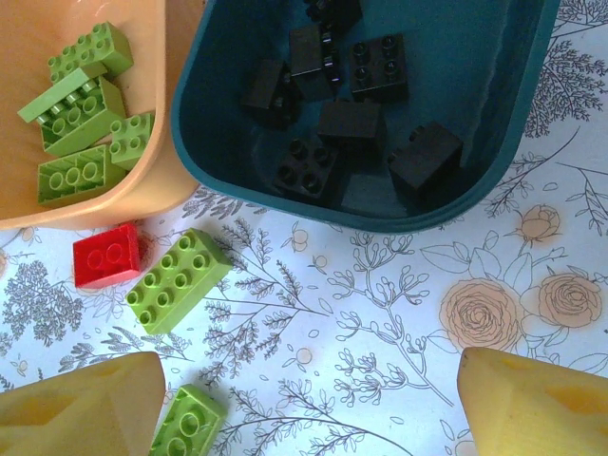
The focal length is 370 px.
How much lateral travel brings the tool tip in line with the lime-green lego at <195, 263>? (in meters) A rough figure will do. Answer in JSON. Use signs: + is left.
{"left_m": 0.07}

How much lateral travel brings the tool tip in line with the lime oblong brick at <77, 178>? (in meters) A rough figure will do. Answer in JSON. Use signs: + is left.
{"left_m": 0.17}

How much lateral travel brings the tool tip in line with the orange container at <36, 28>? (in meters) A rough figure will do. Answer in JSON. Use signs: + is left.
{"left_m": 0.22}

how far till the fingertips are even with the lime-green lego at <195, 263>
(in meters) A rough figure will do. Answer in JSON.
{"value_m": 0.12}

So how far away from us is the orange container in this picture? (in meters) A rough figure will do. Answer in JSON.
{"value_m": 0.30}

